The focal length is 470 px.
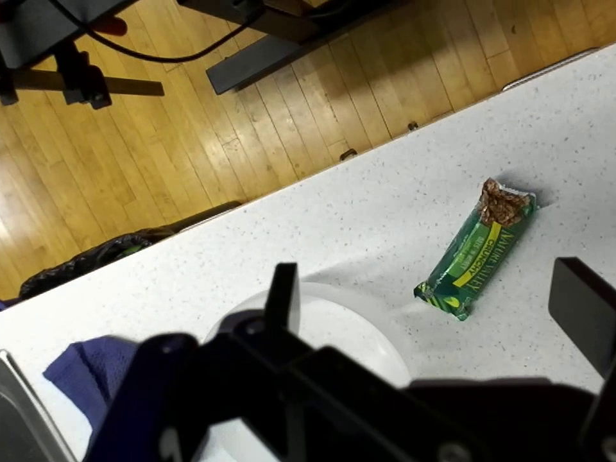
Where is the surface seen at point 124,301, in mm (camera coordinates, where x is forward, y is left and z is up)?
(539, 204, -79)

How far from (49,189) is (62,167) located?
0.341ft

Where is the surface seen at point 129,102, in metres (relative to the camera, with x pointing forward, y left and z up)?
(1.554, 0.573, 0.414)

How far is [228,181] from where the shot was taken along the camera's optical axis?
154.6 cm

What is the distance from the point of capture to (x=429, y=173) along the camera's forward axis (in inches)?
16.61

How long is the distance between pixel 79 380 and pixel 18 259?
153.8 centimetres

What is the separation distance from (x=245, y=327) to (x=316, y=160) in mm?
1363

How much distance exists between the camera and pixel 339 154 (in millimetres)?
1437

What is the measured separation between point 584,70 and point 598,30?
1.076 m

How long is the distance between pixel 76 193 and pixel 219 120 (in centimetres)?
60.9

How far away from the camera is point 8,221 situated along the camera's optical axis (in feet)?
5.943

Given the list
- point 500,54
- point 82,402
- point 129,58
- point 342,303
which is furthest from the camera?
point 129,58

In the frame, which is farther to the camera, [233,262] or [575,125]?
[233,262]

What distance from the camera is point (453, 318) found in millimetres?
449

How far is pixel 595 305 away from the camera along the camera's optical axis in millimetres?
130

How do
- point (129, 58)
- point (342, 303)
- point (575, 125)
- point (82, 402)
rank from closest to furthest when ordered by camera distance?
point (575, 125) < point (342, 303) < point (82, 402) < point (129, 58)

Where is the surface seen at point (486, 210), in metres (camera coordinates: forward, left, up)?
(0.393, -0.152, 0.017)

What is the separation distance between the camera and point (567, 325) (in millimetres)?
146

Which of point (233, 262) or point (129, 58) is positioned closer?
point (233, 262)

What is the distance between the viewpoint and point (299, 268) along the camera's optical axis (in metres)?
0.477

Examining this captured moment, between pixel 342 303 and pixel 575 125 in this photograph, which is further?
pixel 342 303

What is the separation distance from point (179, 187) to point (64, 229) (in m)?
0.500

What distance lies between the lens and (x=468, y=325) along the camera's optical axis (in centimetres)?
44.6
